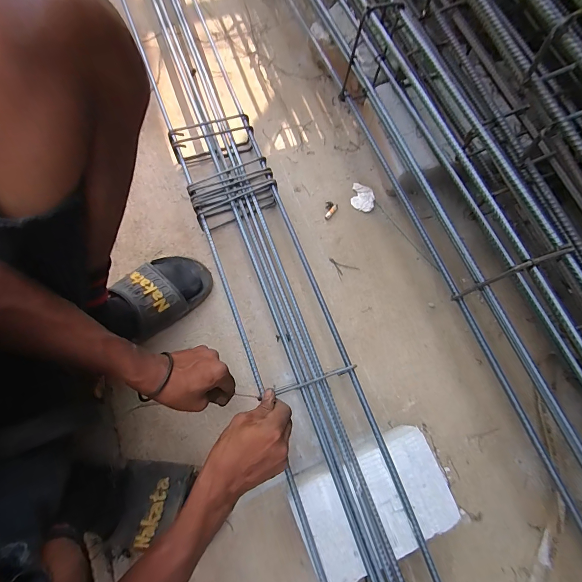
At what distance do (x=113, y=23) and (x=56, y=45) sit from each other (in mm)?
45

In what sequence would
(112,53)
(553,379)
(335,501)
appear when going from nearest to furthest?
(112,53), (335,501), (553,379)

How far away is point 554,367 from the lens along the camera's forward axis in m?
0.55

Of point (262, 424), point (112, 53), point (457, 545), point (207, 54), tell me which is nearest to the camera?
point (112, 53)

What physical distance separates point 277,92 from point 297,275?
1.345ft

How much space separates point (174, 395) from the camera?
0.37 meters

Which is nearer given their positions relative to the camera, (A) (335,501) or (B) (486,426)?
(A) (335,501)

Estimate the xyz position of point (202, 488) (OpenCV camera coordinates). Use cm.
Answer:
(-9.3, 20.6, 34.6)

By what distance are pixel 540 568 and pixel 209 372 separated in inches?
21.75

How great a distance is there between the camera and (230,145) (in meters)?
0.64

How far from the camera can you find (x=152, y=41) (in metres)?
0.74

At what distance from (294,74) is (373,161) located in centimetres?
26.6

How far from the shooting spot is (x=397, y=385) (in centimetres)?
54.9

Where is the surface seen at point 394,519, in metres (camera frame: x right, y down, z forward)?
(0.134, 0.296, 0.431)

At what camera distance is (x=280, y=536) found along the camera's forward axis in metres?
0.49

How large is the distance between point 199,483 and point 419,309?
0.43m

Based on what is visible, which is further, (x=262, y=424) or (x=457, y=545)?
(x=457, y=545)

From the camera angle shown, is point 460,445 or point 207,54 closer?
point 460,445

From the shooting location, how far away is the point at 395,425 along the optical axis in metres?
0.53

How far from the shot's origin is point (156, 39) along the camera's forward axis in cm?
73.7

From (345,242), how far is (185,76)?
50.8cm

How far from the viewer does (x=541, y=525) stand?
1.641ft

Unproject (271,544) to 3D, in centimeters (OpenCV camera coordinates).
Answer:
(-2.8, 37.2, 48.7)
